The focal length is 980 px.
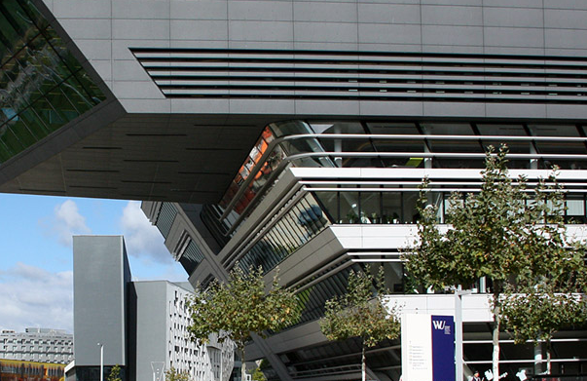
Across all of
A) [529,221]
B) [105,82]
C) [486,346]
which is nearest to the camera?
[529,221]

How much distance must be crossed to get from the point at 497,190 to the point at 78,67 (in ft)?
62.8

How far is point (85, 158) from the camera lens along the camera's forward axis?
45217mm

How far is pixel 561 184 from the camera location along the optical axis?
4143 cm

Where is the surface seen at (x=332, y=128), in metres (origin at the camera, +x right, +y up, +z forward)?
(1.56, 2.54, 40.52)

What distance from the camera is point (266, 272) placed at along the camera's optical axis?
174ft

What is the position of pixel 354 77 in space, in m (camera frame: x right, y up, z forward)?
(2.43, 4.53, 39.93)

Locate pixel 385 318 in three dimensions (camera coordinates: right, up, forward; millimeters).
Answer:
(3691, -5141, 40245)

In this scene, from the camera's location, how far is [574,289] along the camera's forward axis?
2974cm

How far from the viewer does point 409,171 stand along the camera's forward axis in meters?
40.8

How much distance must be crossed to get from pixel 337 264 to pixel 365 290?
2.19 m

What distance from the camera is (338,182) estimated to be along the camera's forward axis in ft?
133

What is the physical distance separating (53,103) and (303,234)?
1247cm

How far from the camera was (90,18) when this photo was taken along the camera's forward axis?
3715cm

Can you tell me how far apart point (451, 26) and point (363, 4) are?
3.71m

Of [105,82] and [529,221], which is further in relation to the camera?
[105,82]

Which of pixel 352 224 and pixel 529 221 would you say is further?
pixel 352 224

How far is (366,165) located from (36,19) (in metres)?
14.6

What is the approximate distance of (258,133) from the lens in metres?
42.0

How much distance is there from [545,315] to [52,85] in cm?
2322

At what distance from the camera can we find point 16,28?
39281mm

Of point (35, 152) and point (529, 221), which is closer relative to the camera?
point (529, 221)

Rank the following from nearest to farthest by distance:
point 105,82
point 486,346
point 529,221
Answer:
point 529,221
point 105,82
point 486,346
